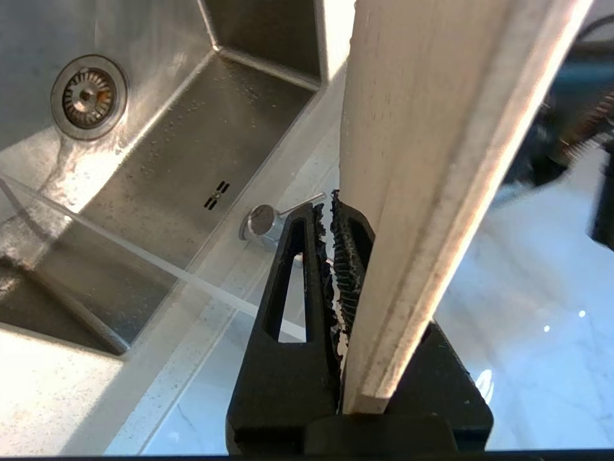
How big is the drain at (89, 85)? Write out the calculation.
True size ≈ 11.3 cm
Endpoints: (89, 55), (89, 139)
Size in the image = 139 - 55 = 84 px
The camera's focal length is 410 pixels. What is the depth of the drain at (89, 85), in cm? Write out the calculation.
Depth = focal length · true size / size in the image = 410 · 11.3 / 84 = 55.2 cm
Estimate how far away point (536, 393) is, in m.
0.541
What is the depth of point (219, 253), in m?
0.592
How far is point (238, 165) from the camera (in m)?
0.627
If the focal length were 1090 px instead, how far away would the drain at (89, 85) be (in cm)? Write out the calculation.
Depth = focal length · true size / size in the image = 1090 · 11.3 / 84 = 146.6 cm
